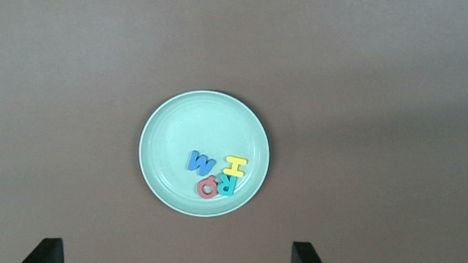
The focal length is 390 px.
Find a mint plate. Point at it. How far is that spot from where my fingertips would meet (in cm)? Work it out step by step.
Where the fingertips would meet: at (179, 260), depth ~ 16.4 cm
Mint plate: at (179, 129), depth ~ 61.0 cm
Ahead = object depth - fingertip depth = 61.0 - 16.4 = 44.6 cm
Right of the fingertips ~ -2.7 cm
Down from the fingertips ~ -4.0 cm
Distance = sqrt(ahead**2 + right**2 + down**2) = sqrt(44.6**2 + (-2.7)**2 + (-4.0)**2) = 44.9 cm
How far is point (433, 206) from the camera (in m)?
0.616
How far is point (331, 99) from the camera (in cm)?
59.4
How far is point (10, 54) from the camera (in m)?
0.602
